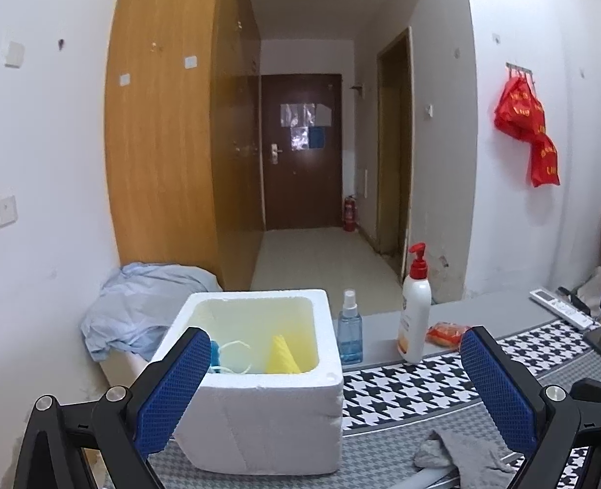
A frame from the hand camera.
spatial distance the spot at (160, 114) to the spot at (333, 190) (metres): 2.93
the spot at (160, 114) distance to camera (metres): 1.23
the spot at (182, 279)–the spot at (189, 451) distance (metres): 1.15
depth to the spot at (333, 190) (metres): 3.93
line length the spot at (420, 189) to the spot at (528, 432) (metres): 2.11
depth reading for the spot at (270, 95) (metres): 3.51
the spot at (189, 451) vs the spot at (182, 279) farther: spot at (182, 279)
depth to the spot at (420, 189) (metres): 1.97
